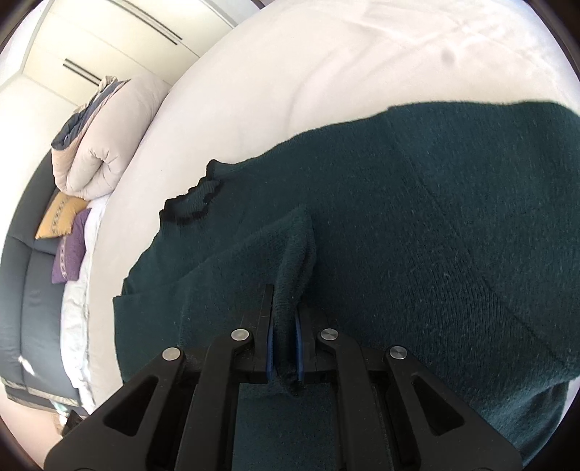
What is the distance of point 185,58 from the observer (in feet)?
4.408

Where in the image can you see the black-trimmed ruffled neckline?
(192, 203)
